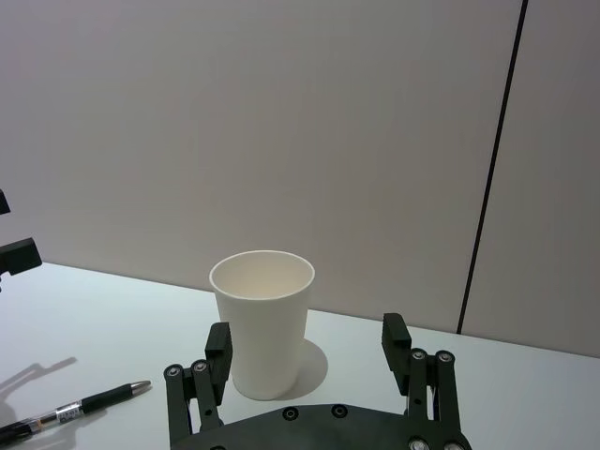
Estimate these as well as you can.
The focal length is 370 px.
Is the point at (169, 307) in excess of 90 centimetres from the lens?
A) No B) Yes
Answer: A
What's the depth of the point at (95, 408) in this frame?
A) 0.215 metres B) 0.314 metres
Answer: B
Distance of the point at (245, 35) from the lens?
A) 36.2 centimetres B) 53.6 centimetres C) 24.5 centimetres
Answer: A
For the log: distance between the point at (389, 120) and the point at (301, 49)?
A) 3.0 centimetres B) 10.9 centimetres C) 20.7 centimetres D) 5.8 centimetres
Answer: B
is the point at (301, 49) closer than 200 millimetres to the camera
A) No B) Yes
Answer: A
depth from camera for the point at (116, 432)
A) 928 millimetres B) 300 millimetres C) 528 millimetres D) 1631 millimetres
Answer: B
